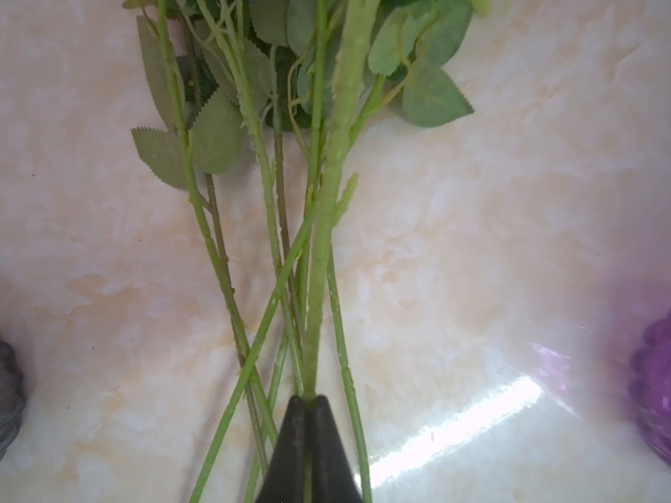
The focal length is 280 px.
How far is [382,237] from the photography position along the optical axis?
17.4 cm

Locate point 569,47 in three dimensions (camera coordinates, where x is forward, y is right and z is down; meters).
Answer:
(0.181, 0.136, -0.112)

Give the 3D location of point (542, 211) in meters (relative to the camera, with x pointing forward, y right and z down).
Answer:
(0.176, 0.118, -0.021)

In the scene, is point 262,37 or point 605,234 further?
point 605,234

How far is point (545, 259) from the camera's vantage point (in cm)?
17.5

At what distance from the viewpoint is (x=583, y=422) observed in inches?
6.76

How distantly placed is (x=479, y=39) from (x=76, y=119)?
0.871 ft

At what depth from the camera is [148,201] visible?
0.566 feet

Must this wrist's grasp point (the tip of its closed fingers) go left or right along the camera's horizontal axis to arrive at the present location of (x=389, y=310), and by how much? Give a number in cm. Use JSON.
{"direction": "right", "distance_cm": 4.2}

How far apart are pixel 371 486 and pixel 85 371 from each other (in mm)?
191

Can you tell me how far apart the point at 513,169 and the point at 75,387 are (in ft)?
0.988

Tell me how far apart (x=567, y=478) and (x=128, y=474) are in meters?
0.258

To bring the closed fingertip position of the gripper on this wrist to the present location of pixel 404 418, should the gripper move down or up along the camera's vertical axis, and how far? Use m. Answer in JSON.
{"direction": "down", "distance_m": 0.041}

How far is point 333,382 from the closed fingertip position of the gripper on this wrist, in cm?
8.0

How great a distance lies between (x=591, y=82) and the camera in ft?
0.590

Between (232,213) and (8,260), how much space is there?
0.160m

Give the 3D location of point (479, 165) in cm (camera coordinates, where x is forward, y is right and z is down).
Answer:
(17.7, 8.4, -4.7)

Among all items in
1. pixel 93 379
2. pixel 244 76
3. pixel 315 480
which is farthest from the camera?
pixel 93 379

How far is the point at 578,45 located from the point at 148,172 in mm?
271

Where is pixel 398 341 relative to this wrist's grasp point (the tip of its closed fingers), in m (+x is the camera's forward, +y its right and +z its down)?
(0.078, 0.047, -0.001)

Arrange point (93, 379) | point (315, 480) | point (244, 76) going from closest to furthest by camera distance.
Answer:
point (315, 480)
point (244, 76)
point (93, 379)

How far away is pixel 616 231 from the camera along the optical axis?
17.6cm

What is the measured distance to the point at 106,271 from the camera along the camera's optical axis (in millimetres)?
170

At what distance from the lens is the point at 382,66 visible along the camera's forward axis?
0.143 m

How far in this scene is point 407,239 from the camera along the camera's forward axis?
17.4 centimetres

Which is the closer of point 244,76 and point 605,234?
point 244,76

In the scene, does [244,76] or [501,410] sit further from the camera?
[501,410]
